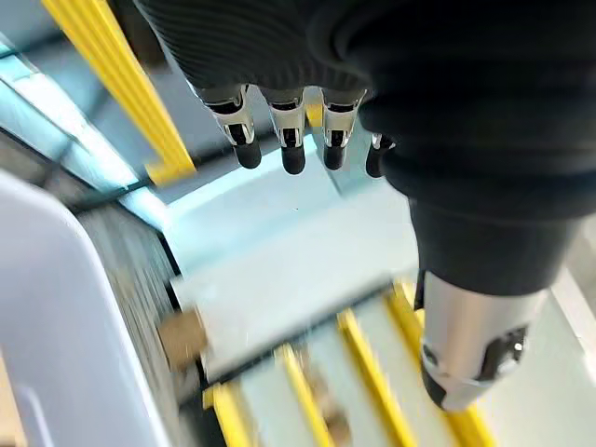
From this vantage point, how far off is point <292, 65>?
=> 7.3cm.
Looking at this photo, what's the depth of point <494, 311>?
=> 6.4cm.
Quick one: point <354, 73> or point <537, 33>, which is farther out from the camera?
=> Point <354, 73>.
